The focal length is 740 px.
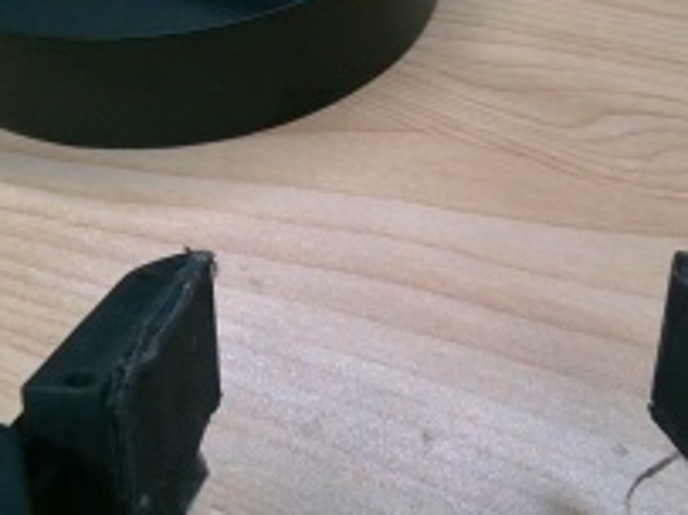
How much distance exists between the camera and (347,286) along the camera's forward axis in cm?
14.8

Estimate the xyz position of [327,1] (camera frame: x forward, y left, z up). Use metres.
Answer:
(0.161, 0.003, 0.055)

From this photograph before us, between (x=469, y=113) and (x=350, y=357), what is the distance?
73 mm

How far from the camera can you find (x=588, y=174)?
0.541 ft

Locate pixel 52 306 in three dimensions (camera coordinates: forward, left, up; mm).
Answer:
(148, 57, -10)

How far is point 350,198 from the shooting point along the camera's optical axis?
16.3 cm

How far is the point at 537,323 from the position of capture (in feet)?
0.462

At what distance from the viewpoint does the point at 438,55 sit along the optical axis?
0.631 ft

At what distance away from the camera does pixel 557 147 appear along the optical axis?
6.72 inches

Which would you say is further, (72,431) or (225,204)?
(225,204)

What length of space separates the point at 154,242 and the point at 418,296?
0.187 feet

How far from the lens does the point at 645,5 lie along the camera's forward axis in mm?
205

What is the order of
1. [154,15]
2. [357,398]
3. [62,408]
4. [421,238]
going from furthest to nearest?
[154,15], [421,238], [357,398], [62,408]

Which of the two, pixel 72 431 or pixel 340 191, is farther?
pixel 340 191

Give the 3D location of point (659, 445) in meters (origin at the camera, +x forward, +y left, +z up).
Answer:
(0.125, -0.055, -0.033)

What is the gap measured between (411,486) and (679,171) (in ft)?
0.319

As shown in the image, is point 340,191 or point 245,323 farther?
point 340,191

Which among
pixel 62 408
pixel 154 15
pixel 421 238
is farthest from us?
pixel 154 15

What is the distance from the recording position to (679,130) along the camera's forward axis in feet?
0.569

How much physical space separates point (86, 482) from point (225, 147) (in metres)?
0.116

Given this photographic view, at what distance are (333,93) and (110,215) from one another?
0.059m

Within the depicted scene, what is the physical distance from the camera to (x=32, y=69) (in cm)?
15.8

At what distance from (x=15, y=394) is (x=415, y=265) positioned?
0.079m
